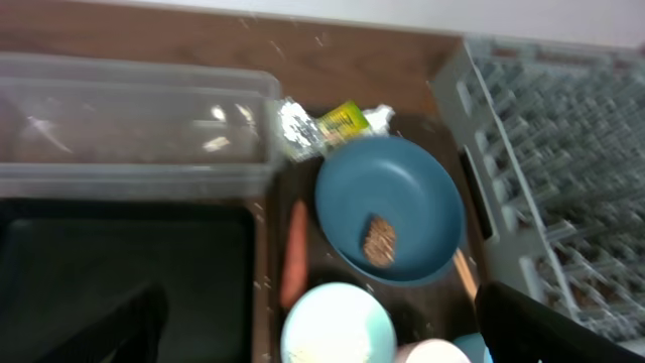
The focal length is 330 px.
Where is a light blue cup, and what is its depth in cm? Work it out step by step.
Location: (339, 322)
Edge pixels: (285, 322), (391, 322)
Size in pixels = 391 − 285 = 106 px
Real size ≈ 11.5 cm
Depth = focal length × real size / size in pixels = 330 × 11.5 / 106 = 35.8 cm
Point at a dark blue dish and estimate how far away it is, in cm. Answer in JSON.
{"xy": [384, 179], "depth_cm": 47.7}
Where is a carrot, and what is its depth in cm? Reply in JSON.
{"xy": [294, 271], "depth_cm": 37.5}
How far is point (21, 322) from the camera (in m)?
0.32
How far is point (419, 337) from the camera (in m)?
0.40
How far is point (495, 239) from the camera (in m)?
0.45
